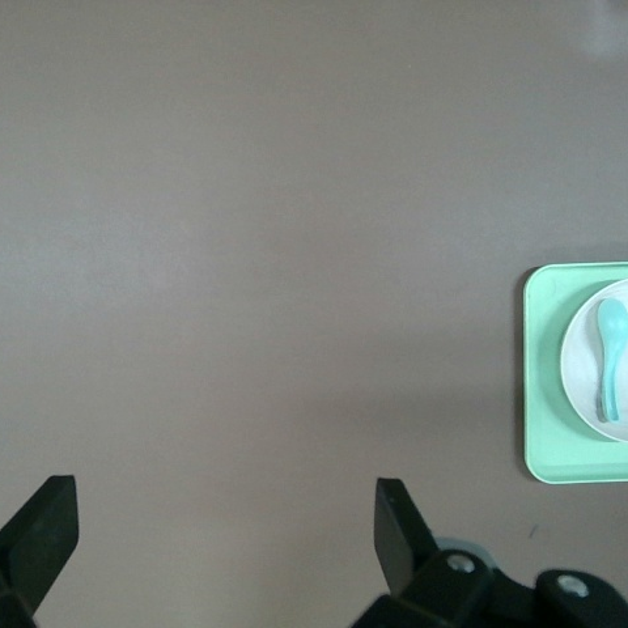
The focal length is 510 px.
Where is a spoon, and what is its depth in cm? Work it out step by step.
Pixel: (612, 317)
Edge pixels: (614, 298), (614, 421)
Apparent size = 421 - 298 = 123 px
Actual size ~ 14.6 cm
Distance = focal length * actual size / apparent size = 510 * 14.6 / 123 = 60.5 cm
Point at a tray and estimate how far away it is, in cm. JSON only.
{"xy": [565, 452], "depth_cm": 61.4}
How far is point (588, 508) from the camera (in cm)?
62.2
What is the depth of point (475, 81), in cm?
59.7
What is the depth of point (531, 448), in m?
0.61
